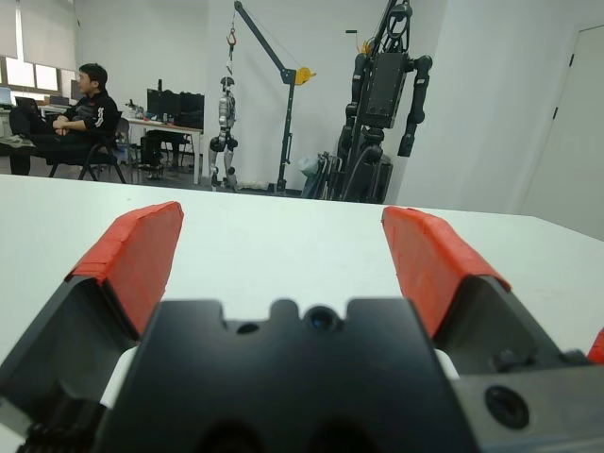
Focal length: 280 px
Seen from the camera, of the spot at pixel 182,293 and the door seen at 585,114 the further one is the door seen at 585,114.
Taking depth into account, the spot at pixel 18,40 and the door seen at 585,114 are 237.2 in apart.
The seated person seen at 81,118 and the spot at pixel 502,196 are 139.3 in apart.
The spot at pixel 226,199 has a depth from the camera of 23.0 in.
